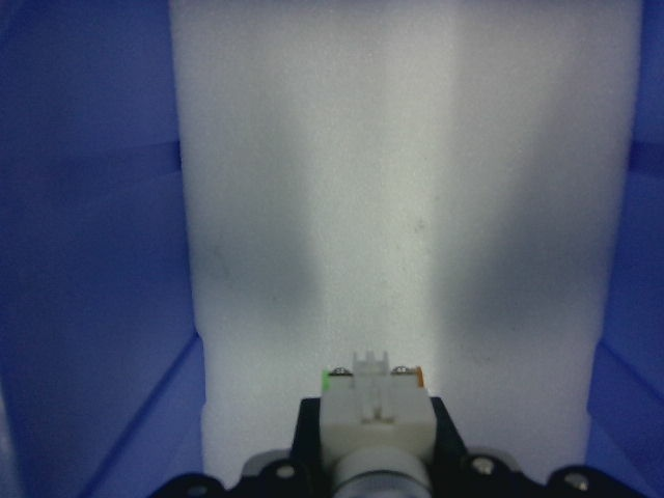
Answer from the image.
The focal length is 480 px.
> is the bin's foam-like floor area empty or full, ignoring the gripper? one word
Empty
> Calculate the distance from the blue plastic bin seen at x=93, y=259 to the spot at x=58, y=467. No need to be exact.
Roughly 6 centimetres
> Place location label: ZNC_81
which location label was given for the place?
ZNC_81
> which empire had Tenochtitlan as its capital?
Tenochtitlan was the capital of the Aztec Empire.
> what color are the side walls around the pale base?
The side walls are blue.
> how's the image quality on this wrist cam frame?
It's a bit soft and grainy, with dim, uneven lighting.
